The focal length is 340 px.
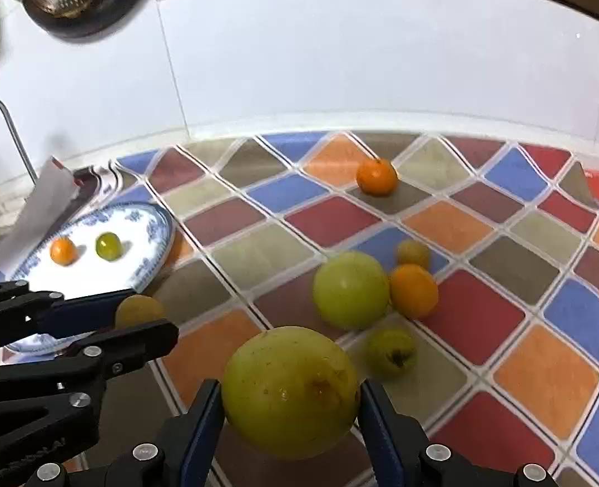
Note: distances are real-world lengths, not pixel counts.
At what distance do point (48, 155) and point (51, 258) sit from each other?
28.6 centimetres

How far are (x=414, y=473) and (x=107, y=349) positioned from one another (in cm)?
11.6

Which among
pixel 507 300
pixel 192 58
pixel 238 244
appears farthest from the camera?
pixel 192 58

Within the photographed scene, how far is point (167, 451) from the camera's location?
6.8 centimetres

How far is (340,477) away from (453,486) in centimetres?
10.9

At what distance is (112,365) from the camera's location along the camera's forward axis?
0.112 meters

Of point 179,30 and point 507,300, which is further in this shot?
point 179,30

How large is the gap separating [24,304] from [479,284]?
0.946ft

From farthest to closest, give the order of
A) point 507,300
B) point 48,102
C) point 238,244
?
point 48,102 > point 238,244 > point 507,300

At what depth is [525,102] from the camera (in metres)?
0.352

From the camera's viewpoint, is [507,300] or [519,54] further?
[519,54]

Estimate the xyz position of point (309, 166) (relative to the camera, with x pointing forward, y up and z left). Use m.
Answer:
(0.406, 0.093, -0.012)

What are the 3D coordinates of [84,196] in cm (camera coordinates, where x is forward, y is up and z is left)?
(45.6, 8.5, 33.1)

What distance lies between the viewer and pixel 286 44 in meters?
0.360

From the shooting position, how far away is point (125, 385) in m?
0.194

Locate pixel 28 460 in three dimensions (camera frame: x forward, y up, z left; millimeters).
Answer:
(56, -55, 74)

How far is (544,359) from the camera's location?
176 mm

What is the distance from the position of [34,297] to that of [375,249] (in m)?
0.244

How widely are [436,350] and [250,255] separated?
0.168 metres

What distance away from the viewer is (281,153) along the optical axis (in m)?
0.409

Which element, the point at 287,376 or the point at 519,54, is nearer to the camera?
the point at 287,376

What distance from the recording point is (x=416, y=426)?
80 mm

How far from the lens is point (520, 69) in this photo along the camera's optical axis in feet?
1.074
